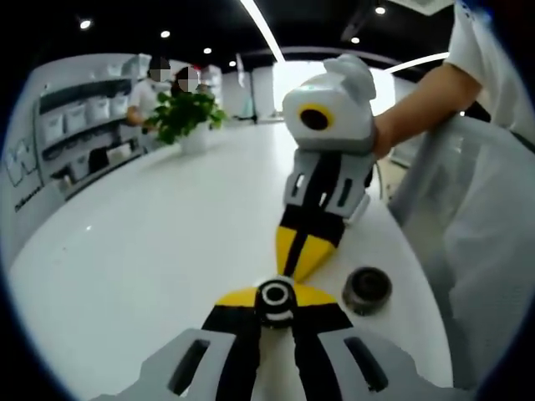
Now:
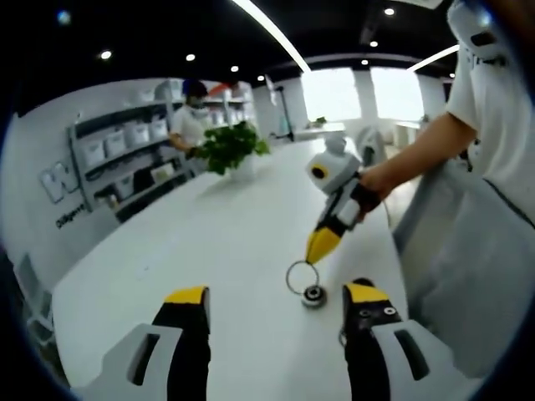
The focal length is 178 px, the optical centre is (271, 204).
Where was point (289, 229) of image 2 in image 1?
[240, 197]
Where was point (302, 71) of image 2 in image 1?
[275, 60]
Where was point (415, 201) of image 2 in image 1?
[417, 164]
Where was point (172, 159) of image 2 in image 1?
[131, 139]
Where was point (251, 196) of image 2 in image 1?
[198, 166]
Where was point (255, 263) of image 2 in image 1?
[183, 243]
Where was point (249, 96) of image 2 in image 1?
[217, 80]
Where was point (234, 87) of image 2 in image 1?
[204, 70]
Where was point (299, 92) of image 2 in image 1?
[269, 81]
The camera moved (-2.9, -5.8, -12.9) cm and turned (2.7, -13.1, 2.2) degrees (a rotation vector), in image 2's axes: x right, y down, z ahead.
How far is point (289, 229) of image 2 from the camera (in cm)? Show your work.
Same point in image 1: (240, 197)
Lens distortion: small
Without the rotation = (240, 197) rotated by (-2.7, 13.1, -2.2) degrees = (281, 206)
Shift in y = 206 - 229 = -23 px
Pixels from centre = 206 - 204 = 2 px
Depth = (focal length × move down - pixels from centre × move ahead) / shift = (178 × (-5.8) - 2 × (-12.9)) / (-23) = (-1032.4 - (-25.8)) / (-23) = -1006.6 / (-23) = 43.8 cm
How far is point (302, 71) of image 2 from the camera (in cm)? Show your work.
Same point in image 1: (275, 60)
Lens distortion: too large to triangulate
Depth ≈ 410.0 cm
